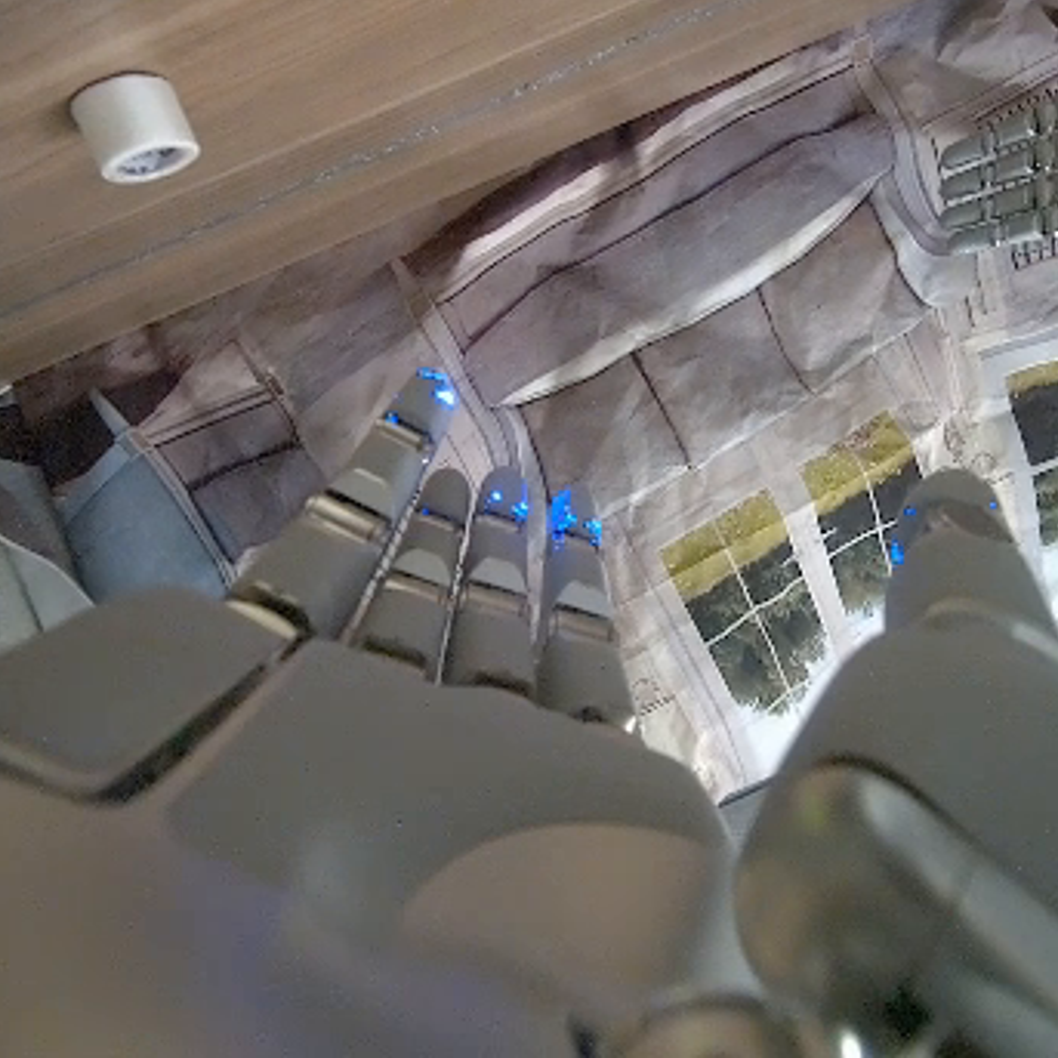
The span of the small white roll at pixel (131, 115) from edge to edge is 0.040 metres.
